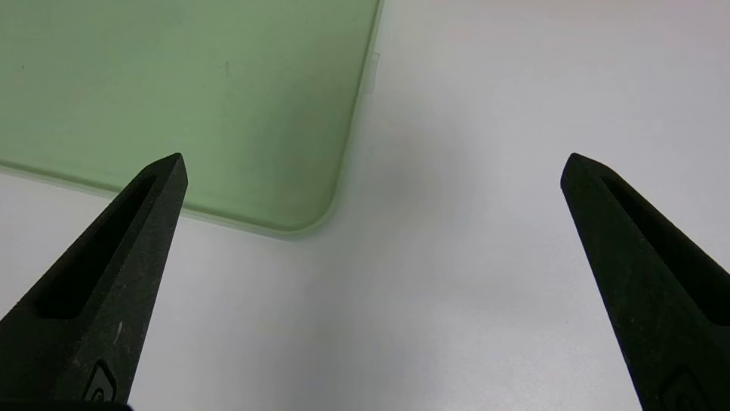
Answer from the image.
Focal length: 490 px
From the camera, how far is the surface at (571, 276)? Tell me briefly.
Close to 31.0cm.
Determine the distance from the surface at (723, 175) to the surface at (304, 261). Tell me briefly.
Somewhere around 26.4cm.
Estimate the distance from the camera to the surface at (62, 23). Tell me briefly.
The depth is 38.5cm.
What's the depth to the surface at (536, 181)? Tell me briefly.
About 32.2cm from the camera.
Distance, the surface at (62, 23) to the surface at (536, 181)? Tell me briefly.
Just about 39.2cm.
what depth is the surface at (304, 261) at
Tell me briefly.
Close to 33.2cm.
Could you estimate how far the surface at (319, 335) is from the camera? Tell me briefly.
About 32.3cm from the camera.
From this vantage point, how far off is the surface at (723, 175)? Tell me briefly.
I'd estimate 30.9cm.
